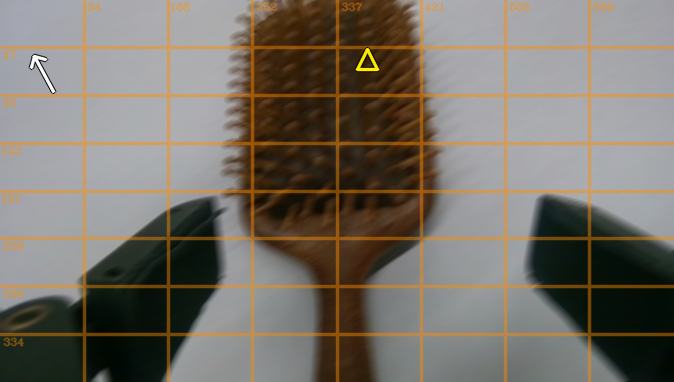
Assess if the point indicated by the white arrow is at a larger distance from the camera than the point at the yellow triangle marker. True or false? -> true
